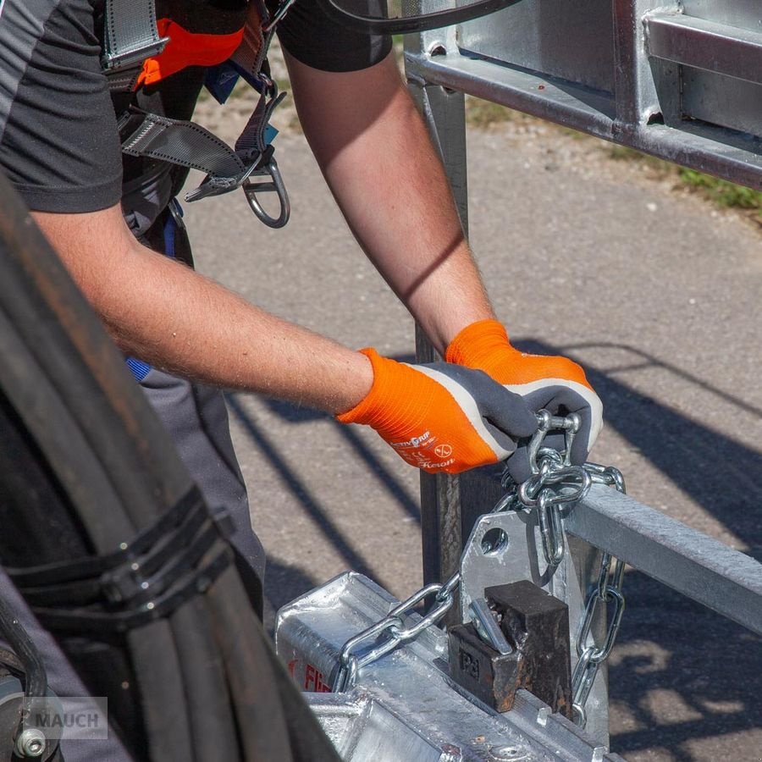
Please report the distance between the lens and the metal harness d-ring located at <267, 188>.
2.09 m
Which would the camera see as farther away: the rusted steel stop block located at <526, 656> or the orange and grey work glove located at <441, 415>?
the orange and grey work glove
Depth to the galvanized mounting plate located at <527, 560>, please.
1.57 m
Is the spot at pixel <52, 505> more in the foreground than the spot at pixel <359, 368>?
yes
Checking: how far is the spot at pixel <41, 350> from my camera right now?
1.10 m
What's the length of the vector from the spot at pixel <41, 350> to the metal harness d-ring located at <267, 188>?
1.01 m
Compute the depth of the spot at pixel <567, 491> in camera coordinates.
1.54 m
